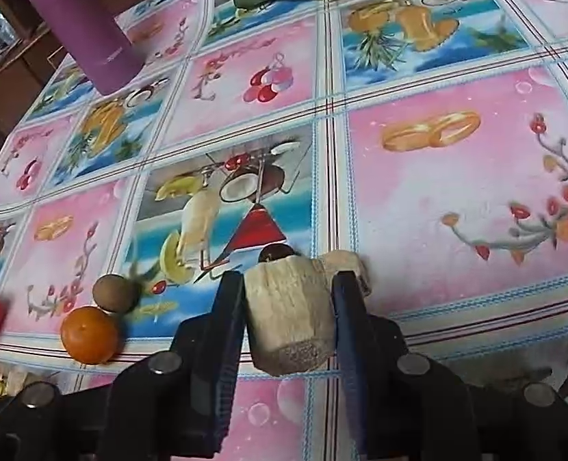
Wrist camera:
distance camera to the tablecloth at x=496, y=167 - 18.0 cm.
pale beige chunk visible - Yes.
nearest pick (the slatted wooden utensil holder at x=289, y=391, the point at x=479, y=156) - Not visible.
